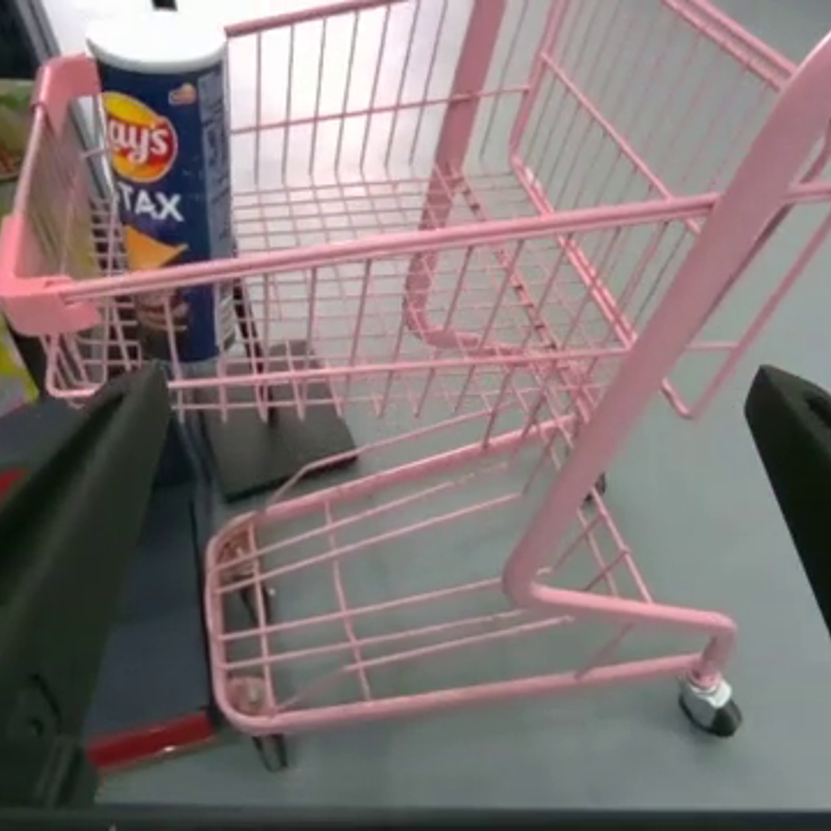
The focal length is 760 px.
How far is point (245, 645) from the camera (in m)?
0.917
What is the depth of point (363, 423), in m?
1.227
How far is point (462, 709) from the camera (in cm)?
97.5
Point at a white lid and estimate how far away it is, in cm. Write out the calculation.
Location: (146, 42)
Edge pixels: (88, 41), (225, 41)
Span in pixels = 225 − 88 = 137 px
Actual span ≈ 6.6 cm
Depth = focal length × actual span / span in pixels = 760 × 6.6 / 137 = 36.6 cm
